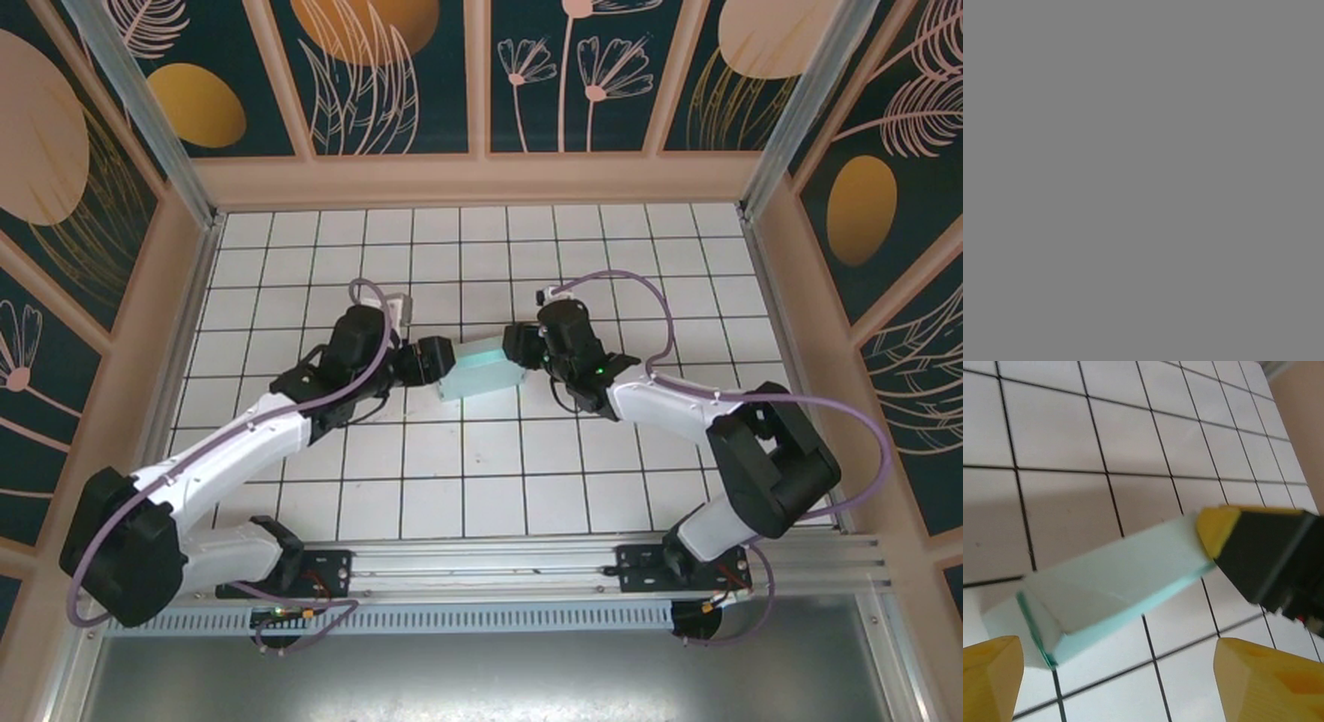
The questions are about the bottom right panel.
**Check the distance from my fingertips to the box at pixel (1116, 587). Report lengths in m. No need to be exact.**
0.06 m

